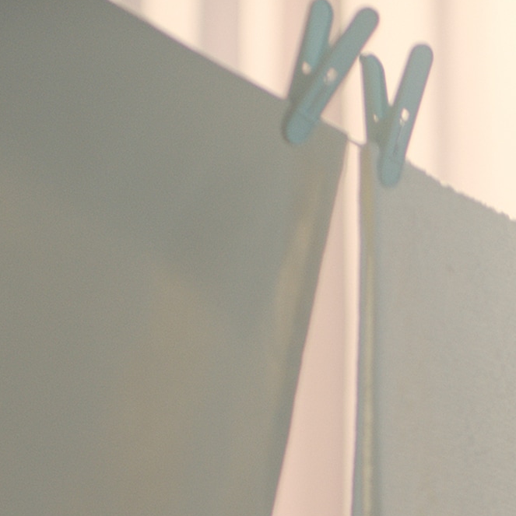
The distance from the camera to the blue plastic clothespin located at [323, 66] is 0.657 m.
